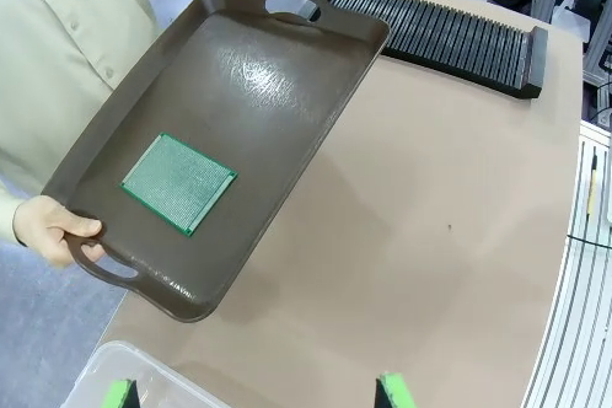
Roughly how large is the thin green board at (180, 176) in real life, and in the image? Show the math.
Actual size ≈ 9.0 cm
Edge pixels: (154, 212), (199, 152)
Size in pixels = √((199 - 154)² + (212 - 152)²) = 75 px
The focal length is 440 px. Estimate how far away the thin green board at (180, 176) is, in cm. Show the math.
Distance = focal length · actual size / size in pixels = 440 · 9.0 / 75 = 52.8 cm
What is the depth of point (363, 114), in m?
0.71
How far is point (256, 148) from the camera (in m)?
0.51
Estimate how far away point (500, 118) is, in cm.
65.5
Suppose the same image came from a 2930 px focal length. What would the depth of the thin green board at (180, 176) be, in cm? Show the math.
Distance = focal length · actual size / size in pixels = 2930 · 9.0 / 75 = 351.6 cm
